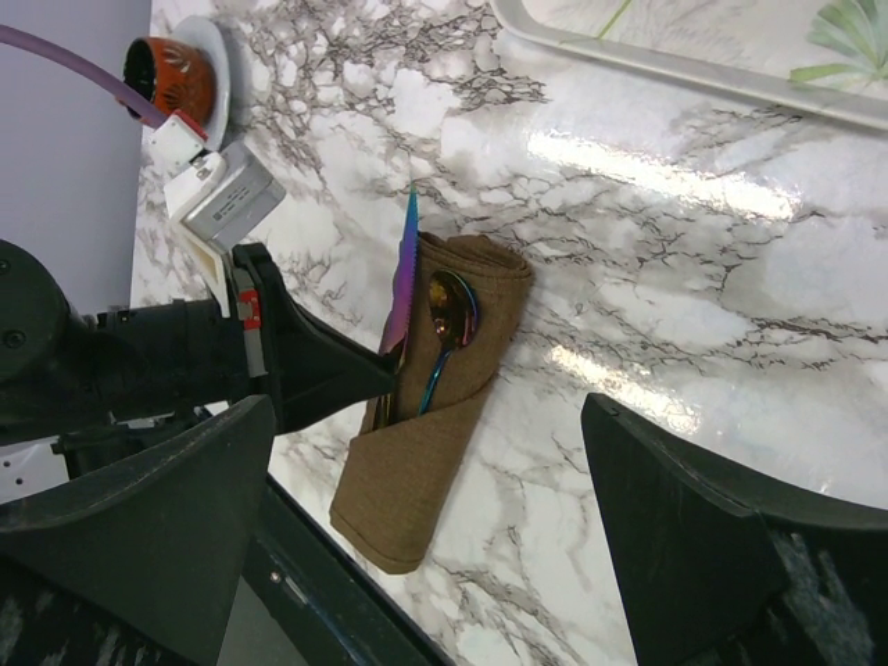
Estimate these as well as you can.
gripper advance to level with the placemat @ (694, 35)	18.3 cm
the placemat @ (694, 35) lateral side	right
